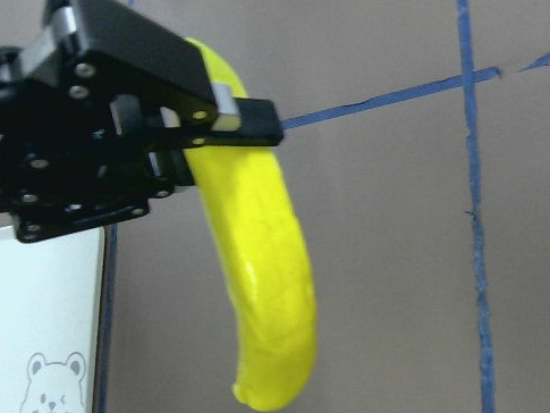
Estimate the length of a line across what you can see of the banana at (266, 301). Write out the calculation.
Actual span ~ 13.0 cm
Edge pixels: (235, 147), (287, 403)
Apparent span = sqrt((287 - 235)**2 + (403 - 147)**2) = 261 px
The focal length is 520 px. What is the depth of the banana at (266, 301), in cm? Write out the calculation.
Depth = focal length * actual span / apparent span = 520 * 13.0 / 261 = 25.9 cm
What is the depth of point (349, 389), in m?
0.42
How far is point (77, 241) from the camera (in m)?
0.60
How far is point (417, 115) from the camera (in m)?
0.43
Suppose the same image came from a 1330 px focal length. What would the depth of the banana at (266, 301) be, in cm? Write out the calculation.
Depth = focal length * actual span / apparent span = 1330 * 13.0 / 261 = 66.2 cm
